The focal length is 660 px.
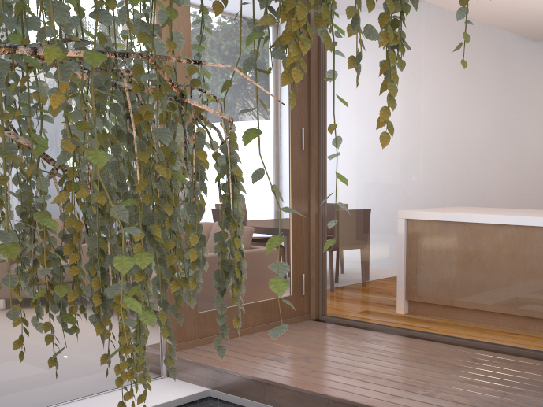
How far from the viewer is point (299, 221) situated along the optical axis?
15.5 ft

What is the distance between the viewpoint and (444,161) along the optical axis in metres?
3.95

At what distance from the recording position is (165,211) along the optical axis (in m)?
1.21

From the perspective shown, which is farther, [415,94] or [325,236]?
[325,236]

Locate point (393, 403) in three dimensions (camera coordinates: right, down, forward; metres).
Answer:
(0.53, 0.90, 2.93)

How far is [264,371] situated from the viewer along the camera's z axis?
360 cm

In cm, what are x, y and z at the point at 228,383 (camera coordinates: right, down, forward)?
(-21, 95, 370)

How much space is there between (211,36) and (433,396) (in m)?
2.49

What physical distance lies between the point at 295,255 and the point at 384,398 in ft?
5.95

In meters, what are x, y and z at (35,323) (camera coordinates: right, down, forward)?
(-0.53, 0.29, 1.83)

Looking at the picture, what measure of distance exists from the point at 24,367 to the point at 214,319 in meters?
1.03

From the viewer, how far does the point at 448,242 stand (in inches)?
155

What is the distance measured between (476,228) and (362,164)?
984 millimetres

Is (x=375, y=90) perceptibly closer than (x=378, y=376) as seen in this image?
No

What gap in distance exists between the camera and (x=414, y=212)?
413 centimetres

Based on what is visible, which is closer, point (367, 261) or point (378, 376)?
point (378, 376)

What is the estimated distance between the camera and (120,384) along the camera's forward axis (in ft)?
5.10

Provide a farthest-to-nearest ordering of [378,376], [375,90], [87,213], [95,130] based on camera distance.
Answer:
[375,90] → [378,376] → [87,213] → [95,130]

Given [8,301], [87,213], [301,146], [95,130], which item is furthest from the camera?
[301,146]

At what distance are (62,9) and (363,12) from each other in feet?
13.4

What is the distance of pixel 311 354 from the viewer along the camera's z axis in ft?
12.7

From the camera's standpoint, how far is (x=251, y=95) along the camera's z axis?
14.6 ft

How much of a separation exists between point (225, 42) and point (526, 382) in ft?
8.78
